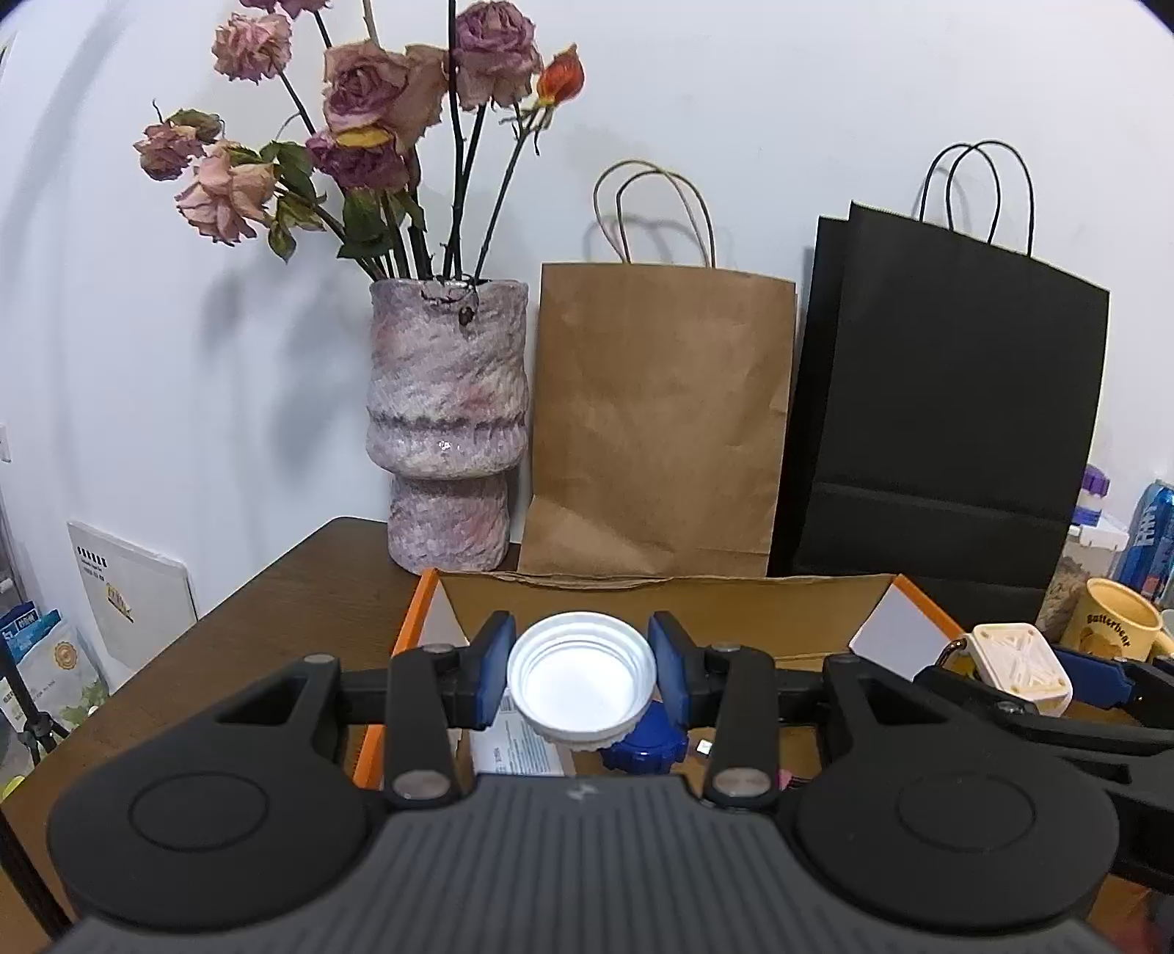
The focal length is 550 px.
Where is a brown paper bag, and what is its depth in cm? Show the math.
Location: (662, 376)
Opposite edges: (536, 363), (788, 382)
Span in pixels = √((788 − 536)² + (382 − 363)²) = 253 px
Real span ≈ 20.3 cm
Distance = focal length × real span ÷ span in pixels = 550 × 20.3 ÷ 253 = 44.1 cm
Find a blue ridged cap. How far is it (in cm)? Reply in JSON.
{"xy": [654, 743], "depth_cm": 26.7}
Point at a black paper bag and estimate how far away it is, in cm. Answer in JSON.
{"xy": [947, 385], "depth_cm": 32.5}
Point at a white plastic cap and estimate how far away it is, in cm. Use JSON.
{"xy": [580, 674], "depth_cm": 13.4}
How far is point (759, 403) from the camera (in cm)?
40.1
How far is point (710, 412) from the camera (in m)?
0.405
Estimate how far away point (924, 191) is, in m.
0.358
